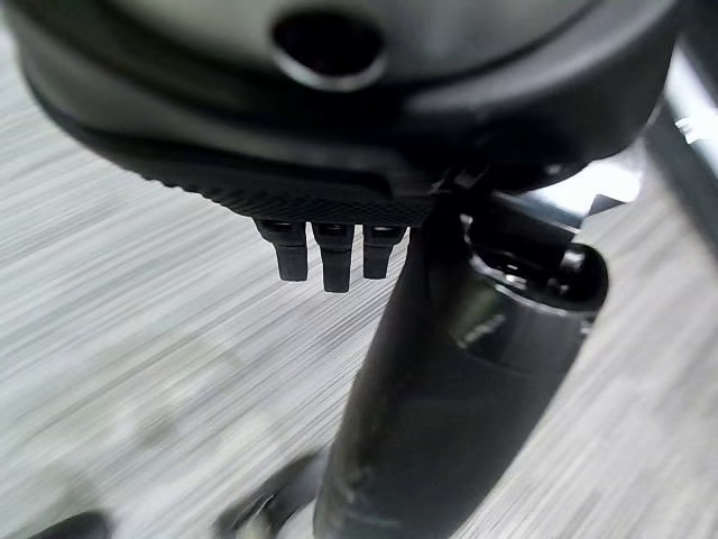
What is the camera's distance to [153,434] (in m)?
0.52

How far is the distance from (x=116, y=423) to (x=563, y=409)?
79.5 cm

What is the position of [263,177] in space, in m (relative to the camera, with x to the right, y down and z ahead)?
(-0.020, -0.019, 0.061)

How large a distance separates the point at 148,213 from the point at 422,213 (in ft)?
2.10

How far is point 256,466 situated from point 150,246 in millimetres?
395

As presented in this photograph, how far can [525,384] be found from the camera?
6.1 cm

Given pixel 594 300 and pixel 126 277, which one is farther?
pixel 126 277

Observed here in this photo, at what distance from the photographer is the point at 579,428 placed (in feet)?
2.29

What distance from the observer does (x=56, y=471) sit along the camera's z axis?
48.3cm

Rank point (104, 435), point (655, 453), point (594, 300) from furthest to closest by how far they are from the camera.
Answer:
point (655, 453), point (104, 435), point (594, 300)

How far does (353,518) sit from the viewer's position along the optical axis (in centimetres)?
9.1

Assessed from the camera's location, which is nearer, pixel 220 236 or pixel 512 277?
pixel 512 277

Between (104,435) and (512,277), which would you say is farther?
(104,435)

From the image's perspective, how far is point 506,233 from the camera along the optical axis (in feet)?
0.20

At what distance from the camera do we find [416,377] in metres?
0.07

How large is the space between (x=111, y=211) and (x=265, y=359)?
1.142 ft

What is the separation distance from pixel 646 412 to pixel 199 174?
97.4 cm

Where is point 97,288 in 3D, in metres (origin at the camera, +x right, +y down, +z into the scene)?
(-0.435, 0.008, 0.534)

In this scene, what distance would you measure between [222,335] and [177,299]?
92 mm

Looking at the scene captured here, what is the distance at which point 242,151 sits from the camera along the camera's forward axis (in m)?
0.06

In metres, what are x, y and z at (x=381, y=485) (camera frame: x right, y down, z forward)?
(0.002, 0.048, 0.082)

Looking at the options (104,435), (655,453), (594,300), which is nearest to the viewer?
(594,300)

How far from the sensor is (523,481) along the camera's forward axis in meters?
0.65
